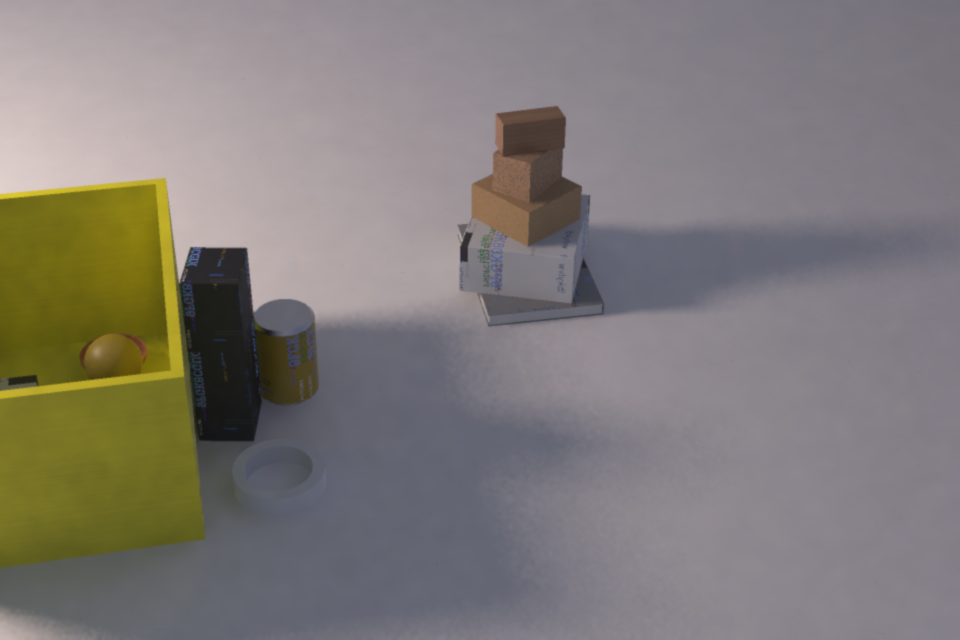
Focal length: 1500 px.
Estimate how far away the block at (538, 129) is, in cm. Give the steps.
True span ≈ 9.1 cm
Opposite edges: (495, 135), (565, 126)
Apparent span = √((565 - 495)² + (135 - 126)²) = 71 px
Distance from the camera = focal length × true span / apparent span = 1500 × 9.1 / 71 = 192.3 cm
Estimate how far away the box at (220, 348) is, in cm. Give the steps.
True span ≈ 23.2 cm
Opposite edges: (211, 247), (229, 440)
Apparent span = √((229 - 211)² + (440 - 247)²) = 194 px
Distance from the camera = focal length × true span / apparent span = 1500 × 23.2 / 194 = 179.4 cm
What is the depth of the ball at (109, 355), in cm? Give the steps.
True span ≈ 6.3 cm
Opposite edges: (84, 359), (140, 352)
Apparent span = √((140 - 84)² + (359 - 352)²) = 56 px
Distance from the camera = focal length × true span / apparent span = 1500 × 6.3 / 56 = 168.8 cm
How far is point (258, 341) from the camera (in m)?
1.753
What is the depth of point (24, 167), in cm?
225.9
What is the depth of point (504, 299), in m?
1.954
